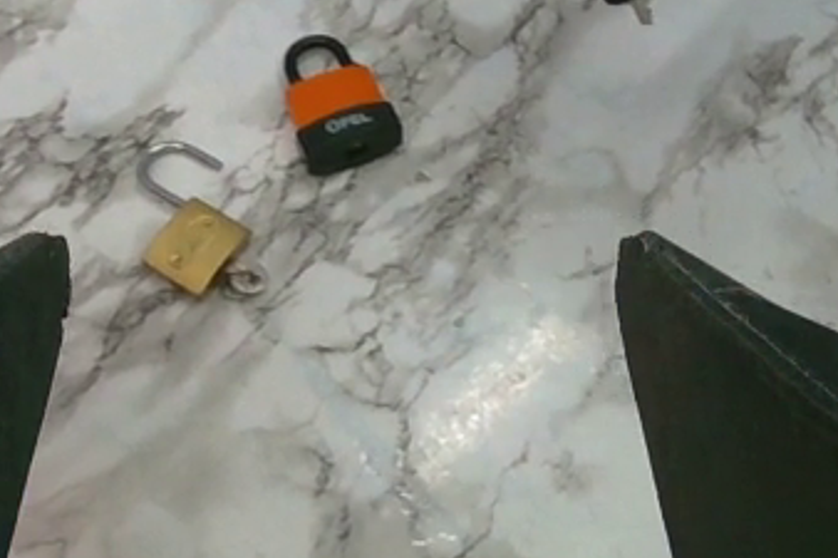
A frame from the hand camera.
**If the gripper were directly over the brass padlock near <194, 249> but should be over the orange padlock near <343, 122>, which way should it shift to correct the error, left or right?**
Right.

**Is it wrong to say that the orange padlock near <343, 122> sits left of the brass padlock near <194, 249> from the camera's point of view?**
Yes.

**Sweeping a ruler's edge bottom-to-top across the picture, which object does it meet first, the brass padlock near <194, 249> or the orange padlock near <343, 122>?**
The brass padlock.

